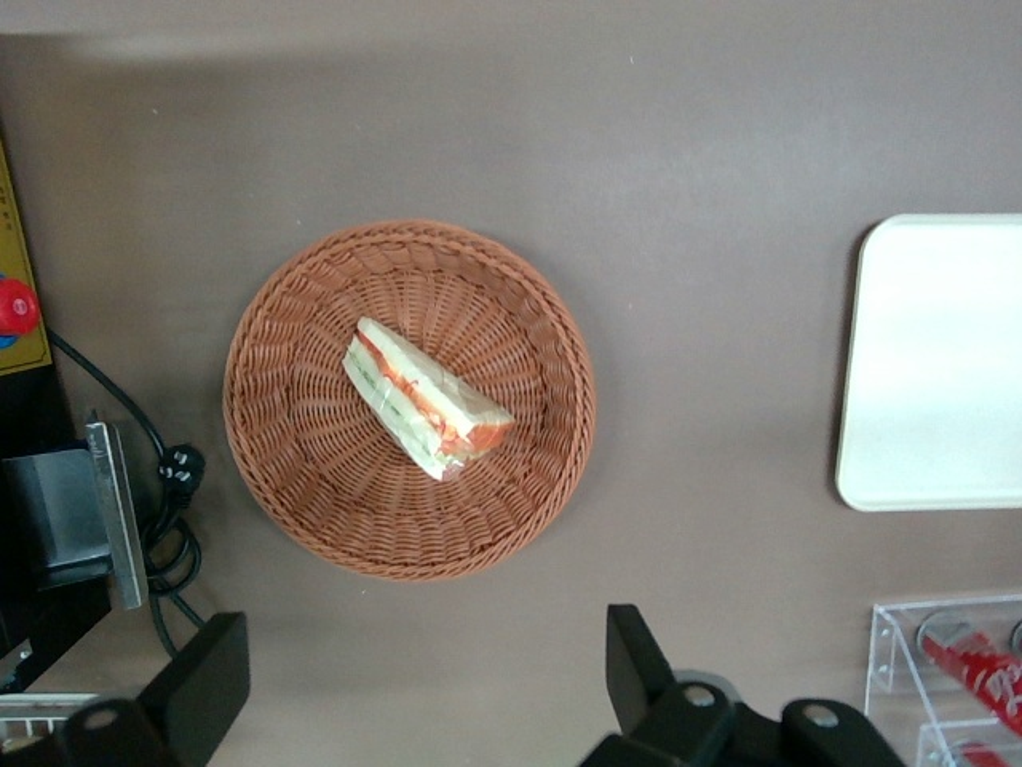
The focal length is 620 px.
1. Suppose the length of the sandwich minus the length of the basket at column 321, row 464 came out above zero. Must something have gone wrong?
Yes
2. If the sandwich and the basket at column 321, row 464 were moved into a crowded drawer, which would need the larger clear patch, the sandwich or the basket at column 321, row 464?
The basket
